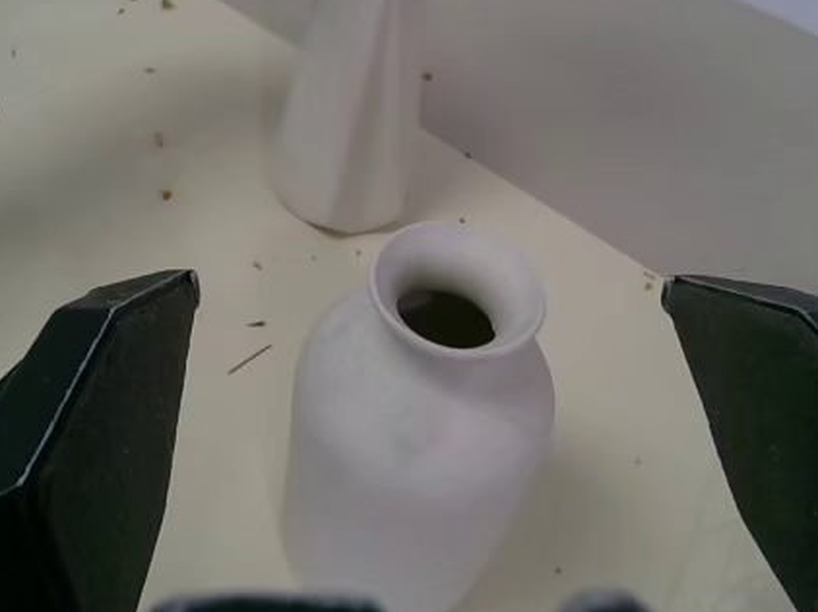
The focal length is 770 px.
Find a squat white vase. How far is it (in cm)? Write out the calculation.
Pixel: (421, 428)
Edge pixels: (300, 366), (534, 473)
Size in pixels = sqrt((534 - 300)^2 + (473 - 366)^2) = 257 px
Physical size ≈ 7.1 cm
Distance from the camera = focal length * physical size / size in pixels = 770 * 7.1 / 257 = 21.3 cm
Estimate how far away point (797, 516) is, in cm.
7.5
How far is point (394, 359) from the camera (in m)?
0.198
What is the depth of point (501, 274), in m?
0.211
